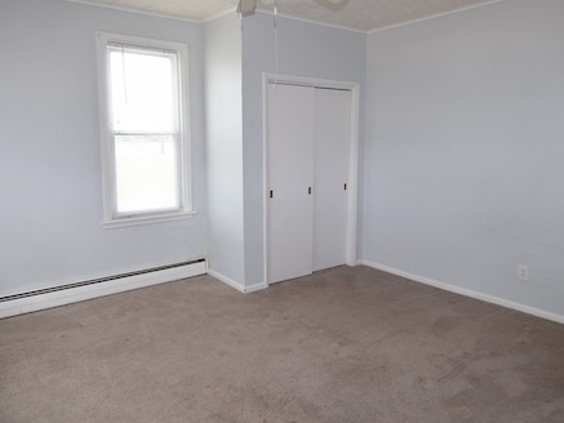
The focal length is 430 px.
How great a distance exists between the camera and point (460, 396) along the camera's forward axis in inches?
99.2

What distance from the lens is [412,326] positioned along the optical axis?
133 inches

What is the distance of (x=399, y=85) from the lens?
14.1 ft

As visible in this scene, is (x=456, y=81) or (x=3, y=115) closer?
(x=3, y=115)

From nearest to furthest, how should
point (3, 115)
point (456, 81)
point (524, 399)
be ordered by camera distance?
point (524, 399) → point (3, 115) → point (456, 81)

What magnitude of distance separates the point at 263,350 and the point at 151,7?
2.95 m

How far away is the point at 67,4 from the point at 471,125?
11.6 feet

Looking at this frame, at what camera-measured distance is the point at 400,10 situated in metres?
3.74

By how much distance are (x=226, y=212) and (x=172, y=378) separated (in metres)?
1.79

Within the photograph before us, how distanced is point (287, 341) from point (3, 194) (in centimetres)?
245

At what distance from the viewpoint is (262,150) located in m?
3.96

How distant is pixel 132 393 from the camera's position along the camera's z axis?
249cm

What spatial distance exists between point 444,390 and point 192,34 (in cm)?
360

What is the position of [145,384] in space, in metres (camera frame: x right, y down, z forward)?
(-0.81, 1.02, 2.58)

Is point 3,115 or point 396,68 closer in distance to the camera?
point 3,115

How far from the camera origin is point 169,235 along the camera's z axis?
4225mm

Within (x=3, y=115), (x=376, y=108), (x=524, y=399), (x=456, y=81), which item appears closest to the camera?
(x=524, y=399)

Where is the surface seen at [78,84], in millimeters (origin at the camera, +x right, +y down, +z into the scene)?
(-1713, -1068, 3510)

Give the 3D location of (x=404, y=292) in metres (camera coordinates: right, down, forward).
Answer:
(1.13, 0.74, 4.09)

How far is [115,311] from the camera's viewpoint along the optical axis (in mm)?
3570

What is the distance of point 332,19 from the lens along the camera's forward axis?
158 inches

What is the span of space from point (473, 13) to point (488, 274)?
88.0 inches

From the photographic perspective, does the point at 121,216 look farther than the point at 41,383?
Yes
